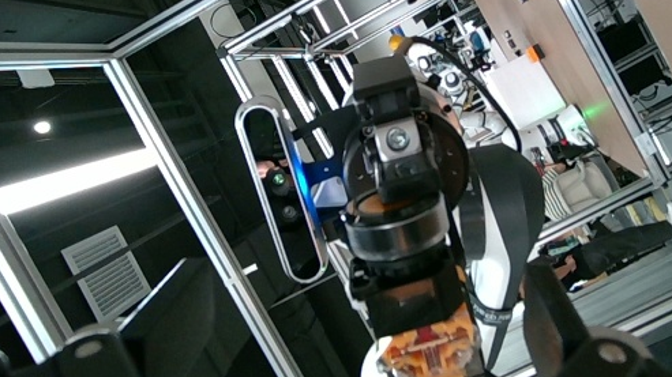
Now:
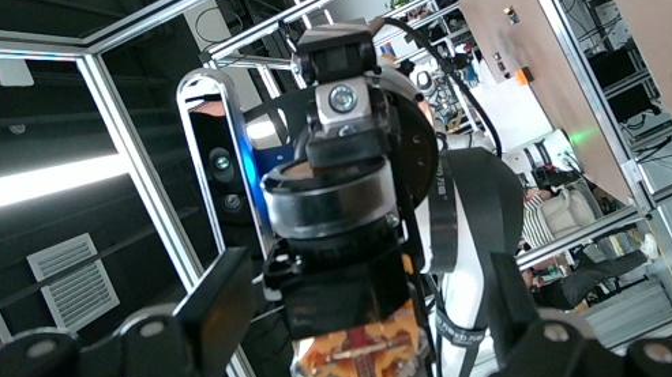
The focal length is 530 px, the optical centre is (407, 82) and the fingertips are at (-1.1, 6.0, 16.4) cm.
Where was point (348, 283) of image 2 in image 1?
[417, 294]
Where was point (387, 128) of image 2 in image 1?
[433, 157]
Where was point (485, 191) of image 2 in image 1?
[509, 185]
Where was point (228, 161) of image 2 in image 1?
[283, 177]
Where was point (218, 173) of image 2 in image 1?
[276, 188]
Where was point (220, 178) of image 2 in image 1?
[277, 193]
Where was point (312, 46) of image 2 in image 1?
[367, 92]
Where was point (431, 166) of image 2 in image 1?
[463, 175]
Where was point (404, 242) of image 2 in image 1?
[450, 247]
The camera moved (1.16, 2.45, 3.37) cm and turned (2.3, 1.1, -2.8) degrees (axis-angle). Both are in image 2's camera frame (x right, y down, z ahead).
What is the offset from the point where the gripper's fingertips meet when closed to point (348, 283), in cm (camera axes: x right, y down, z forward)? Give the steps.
Same point in image 1: (417, 294)
Lens distortion: small
With the camera's turn undone = (417, 294) rotated by (-2.3, -1.1, 2.8) degrees = (396, 319)
Disparity in x = 396 − 348 = 48 px
Pixels from centre = 396 − 407 = -11 px
Depth = (focal length × move right − pixels from centre × move ahead) / disparity = (530 × 1.16 − (-11) × 3.37) / 48 = (614.8 − (-37.07)) / 48 = 651.87 / 48 = 13.6 cm
Right of the camera = (x − centre x) × depth / focal length = (348 − 407) × 13.6 / 530 = -1.5 cm
Down from the camera = (y − centre y) × depth / focal length = (283 − 82) × 13.6 / 530 = 5.2 cm
Offset = (right, down, depth) − fingertips = (-1.5, 5.2, 13.6) − (-1.1, 6.0, 16.4) = (-0.4, -0.8, -2.8) cm
Would the fingertips close on that exact spot? maybe
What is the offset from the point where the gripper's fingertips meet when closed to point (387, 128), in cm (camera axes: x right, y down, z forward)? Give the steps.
Same point in image 1: (433, 157)
Lens distortion: small
With the camera's turn undone = (433, 157) rotated by (-2.3, -1.1, 2.8) degrees = (419, 180)
Disparity in y = 180 − 128 = 52 px
Pixels from centre = 180 − 82 = 98 px
Depth = (focal length × move down − pixels from centre × move ahead) / disparity = (530 × 2.45 − 98 × 3.37) / 52 = (1298.5 − 330.26) / 52 = 968.24 / 52 = 18.6 cm
Right of the camera = (x − centre x) × depth / focal length = (387 − 407) × 18.6 / 530 = -0.7 cm
Down from the camera = (y − centre y) × depth / focal length = (128 − 82) × 18.6 / 530 = 1.6 cm
Offset = (right, down, depth) − fingertips = (-0.7, 1.6, 18.6) − (-1.1, 6.0, 16.4) = (0.4, -4.4, 2.2) cm
Would the fingertips close on that exact spot? no
